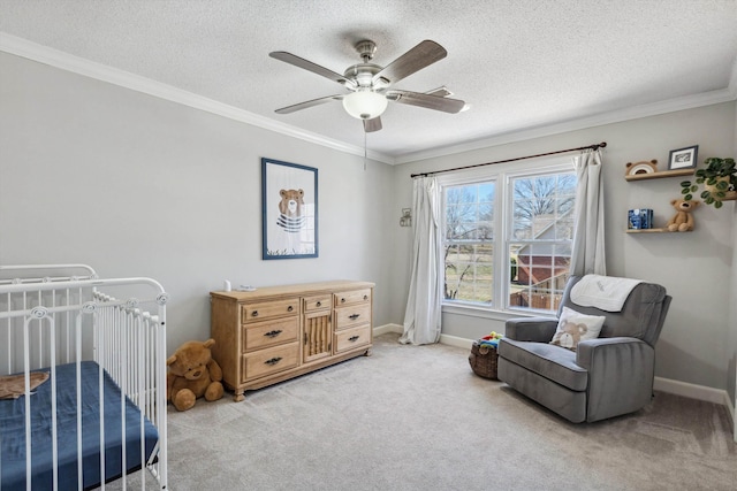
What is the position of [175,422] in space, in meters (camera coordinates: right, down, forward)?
(-1.33, 1.22, 2.43)

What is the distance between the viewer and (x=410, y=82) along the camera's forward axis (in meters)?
2.67

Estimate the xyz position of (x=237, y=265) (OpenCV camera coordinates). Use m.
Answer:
(-1.23, 0.18, 3.32)

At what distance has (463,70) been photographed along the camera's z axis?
8.18ft

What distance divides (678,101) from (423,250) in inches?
109

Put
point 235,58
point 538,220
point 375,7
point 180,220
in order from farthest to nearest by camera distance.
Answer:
point 538,220, point 180,220, point 235,58, point 375,7

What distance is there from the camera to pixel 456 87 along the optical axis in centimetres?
276

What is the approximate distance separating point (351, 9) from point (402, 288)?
3653mm

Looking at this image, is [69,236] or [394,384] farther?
[394,384]

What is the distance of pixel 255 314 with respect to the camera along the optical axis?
2.89 meters

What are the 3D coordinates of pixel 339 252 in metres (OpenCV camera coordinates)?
(-0.36, 0.09, 4.33)

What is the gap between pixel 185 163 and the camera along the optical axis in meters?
2.95

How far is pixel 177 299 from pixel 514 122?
354cm

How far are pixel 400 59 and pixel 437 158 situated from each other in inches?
115

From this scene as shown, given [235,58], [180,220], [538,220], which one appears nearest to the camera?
[235,58]

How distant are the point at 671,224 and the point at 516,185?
147 centimetres

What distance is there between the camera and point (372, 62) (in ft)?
7.85

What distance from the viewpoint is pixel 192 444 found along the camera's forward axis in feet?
7.13

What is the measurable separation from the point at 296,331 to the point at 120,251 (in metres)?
1.52

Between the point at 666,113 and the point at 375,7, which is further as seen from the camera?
the point at 666,113

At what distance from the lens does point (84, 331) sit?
2461 mm

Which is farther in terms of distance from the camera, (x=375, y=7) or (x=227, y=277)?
(x=227, y=277)

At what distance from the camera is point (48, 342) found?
7.69 feet
